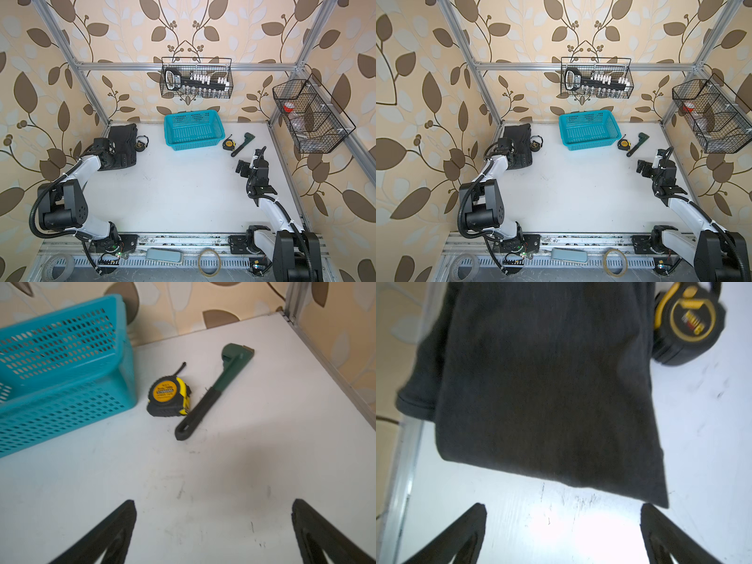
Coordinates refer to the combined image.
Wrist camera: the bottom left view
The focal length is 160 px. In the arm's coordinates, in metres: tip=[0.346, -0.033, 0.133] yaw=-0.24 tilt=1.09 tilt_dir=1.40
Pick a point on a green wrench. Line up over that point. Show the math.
Green wrench: pixel (217, 389)
Where the gripper would land: (222, 524)
Offset right in the image ~ -0.001 m
Offset up in the image ~ 0.191 m
Image right, in the arm's axes = (cos(yaw), sin(yaw)) = (cos(-0.24), sin(-0.24)) = (0.971, -0.238)
Image up, in the arm's axes = (-sin(yaw), cos(yaw)) = (0.238, 0.971)
Move = offset right * image right + offset up * image up = -0.001 * (0.971, -0.238) + 0.191 * (0.238, 0.971) = (0.044, 0.186) m
New position = tip + move = (0.346, -0.033) + (0.044, 0.186) = (0.390, 0.153) m
Length of the move = sqrt(0.044**2 + 0.186**2) = 0.191 m
Lined up before moving (within 0.02 m)? 0.191 >= 0.02, so no
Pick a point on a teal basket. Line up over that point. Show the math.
Teal basket: pixel (55, 409)
Where the gripper would land: (222, 524)
Offset right in the image ~ -0.234 m
Offset up in the image ~ 0.133 m
Image right, in the arm's axes = (cos(yaw), sin(yaw)) = (cos(-0.24), sin(-0.24)) = (0.971, -0.238)
Image up, in the arm's axes = (-sin(yaw), cos(yaw)) = (0.238, 0.971)
Move = offset right * image right + offset up * image up = -0.234 * (0.971, -0.238) + 0.133 * (0.238, 0.971) = (-0.196, 0.185) m
New position = tip + move = (0.346, -0.033) + (-0.196, 0.185) = (0.150, 0.152) m
Length of the move = sqrt((-0.196)**2 + 0.185**2) = 0.270 m
Lined up before moving (within 0.02 m)? 0.270 >= 0.02, so no
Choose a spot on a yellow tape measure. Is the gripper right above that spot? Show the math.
Yellow tape measure: pixel (169, 399)
Where the gripper would land: (222, 524)
Offset right in the image ~ -0.077 m
Offset up in the image ~ 0.162 m
Image right, in the arm's axes = (cos(yaw), sin(yaw)) = (cos(-0.24), sin(-0.24)) = (0.971, -0.238)
Image up, in the arm's axes = (-sin(yaw), cos(yaw)) = (0.238, 0.971)
Move = offset right * image right + offset up * image up = -0.077 * (0.971, -0.238) + 0.162 * (0.238, 0.971) = (-0.036, 0.176) m
New position = tip + move = (0.346, -0.033) + (-0.036, 0.176) = (0.310, 0.143) m
Length of the move = sqrt((-0.036)**2 + 0.176**2) = 0.180 m
Lined up (within 0.02 m)? 0.180 >= 0.02, so no
